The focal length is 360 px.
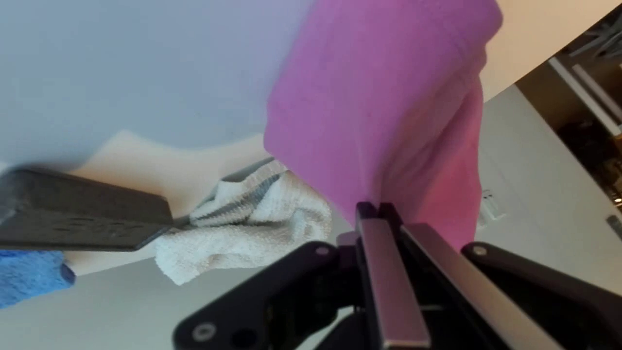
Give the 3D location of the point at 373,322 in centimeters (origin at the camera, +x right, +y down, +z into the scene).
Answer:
(1.4, 3.4, 8.3)

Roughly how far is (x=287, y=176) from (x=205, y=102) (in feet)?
0.47

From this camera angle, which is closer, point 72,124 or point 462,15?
point 462,15

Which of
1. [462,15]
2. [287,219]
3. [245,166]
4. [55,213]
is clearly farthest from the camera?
[287,219]

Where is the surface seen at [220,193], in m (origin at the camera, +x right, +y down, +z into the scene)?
(-0.089, 0.016, 0.346)

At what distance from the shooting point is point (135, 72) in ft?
0.61

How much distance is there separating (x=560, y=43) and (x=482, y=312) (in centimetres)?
43.0

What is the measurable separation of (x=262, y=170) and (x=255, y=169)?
0.01m

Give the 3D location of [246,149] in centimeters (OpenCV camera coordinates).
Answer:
(-5.7, -2.3, 30.9)

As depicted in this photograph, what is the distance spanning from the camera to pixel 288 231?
38.4 cm

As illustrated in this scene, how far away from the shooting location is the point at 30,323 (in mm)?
501

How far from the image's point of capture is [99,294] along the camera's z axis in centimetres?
55.7

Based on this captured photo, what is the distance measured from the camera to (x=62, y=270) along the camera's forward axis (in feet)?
1.02

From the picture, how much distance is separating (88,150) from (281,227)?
208 millimetres

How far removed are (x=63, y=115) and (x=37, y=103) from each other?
15 mm

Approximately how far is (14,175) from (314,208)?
0.25 metres

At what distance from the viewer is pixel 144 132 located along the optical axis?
0.23 metres

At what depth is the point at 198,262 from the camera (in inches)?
14.69

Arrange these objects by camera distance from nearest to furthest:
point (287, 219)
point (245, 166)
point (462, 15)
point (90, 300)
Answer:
1. point (462, 15)
2. point (245, 166)
3. point (287, 219)
4. point (90, 300)

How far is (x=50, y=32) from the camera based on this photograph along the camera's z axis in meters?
0.15

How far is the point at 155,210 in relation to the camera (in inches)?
11.55

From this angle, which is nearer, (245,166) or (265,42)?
(265,42)

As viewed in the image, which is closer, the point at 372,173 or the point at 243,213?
the point at 372,173
